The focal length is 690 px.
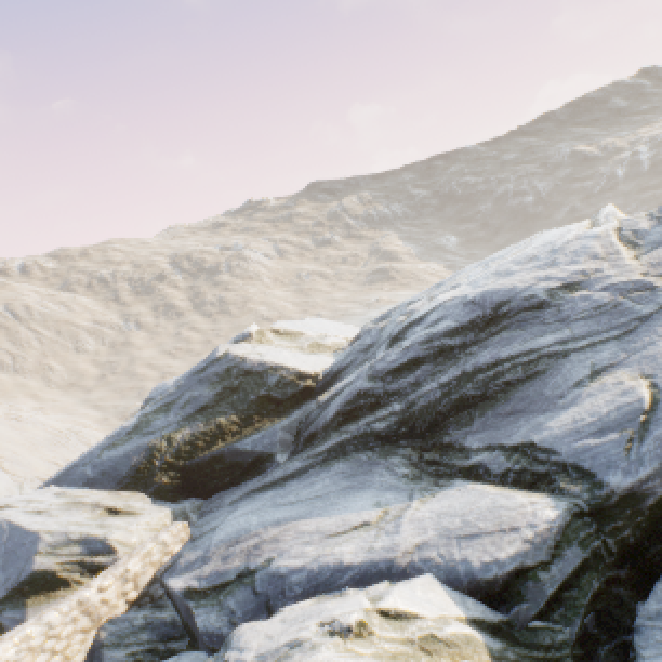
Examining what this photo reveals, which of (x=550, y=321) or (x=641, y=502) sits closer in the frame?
(x=641, y=502)

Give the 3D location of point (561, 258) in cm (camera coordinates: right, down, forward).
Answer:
(592, -188, 1752)

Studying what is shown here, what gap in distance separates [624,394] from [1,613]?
1337 cm

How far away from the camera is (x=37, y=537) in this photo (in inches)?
652

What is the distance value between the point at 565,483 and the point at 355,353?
1112 cm

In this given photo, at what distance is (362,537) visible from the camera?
12674mm

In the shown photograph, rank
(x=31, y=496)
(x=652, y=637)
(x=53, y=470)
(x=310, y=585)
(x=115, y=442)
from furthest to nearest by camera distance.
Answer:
(x=53, y=470) → (x=115, y=442) → (x=31, y=496) → (x=310, y=585) → (x=652, y=637)

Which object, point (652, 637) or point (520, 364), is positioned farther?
point (520, 364)

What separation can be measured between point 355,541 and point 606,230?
34.7ft

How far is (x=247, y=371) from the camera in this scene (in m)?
22.0

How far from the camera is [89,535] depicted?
16.6 meters

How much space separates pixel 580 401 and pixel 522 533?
3.59 metres

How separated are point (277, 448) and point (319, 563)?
23.6ft

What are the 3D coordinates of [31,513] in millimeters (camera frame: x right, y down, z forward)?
(-7369, 4436, 17794)

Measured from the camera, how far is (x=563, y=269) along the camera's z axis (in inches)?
664

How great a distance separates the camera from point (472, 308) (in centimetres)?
1734

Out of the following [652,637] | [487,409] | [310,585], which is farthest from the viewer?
[487,409]

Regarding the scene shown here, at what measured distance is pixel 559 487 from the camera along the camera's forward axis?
11.7m

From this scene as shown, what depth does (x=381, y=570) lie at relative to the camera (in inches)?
444

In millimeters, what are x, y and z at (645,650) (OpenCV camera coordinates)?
(4382, 4388, 10012)

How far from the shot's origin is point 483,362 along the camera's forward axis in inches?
618

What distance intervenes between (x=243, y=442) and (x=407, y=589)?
33.9 feet

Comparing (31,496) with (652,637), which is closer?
(652,637)
